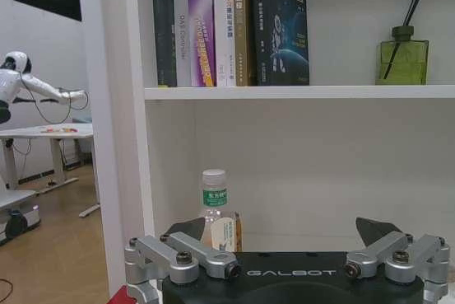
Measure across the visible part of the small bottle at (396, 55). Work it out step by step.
Physical size ≈ 8.9 cm
Opposite edges: (380, 54), (427, 57)
Apparent size = sqrt((427 - 380)^2 + (57 - 54)^2) = 47 px
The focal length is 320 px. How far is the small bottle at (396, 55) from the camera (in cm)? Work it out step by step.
Distance = focal length * physical size / apparent size = 320 * 8.9 / 47 = 60.6 cm
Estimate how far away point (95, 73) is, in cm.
76.1
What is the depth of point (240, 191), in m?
0.770
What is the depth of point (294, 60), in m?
0.619
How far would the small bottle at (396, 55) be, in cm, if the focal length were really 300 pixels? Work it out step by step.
Distance = focal length * physical size / apparent size = 300 * 8.9 / 47 = 56.8 cm
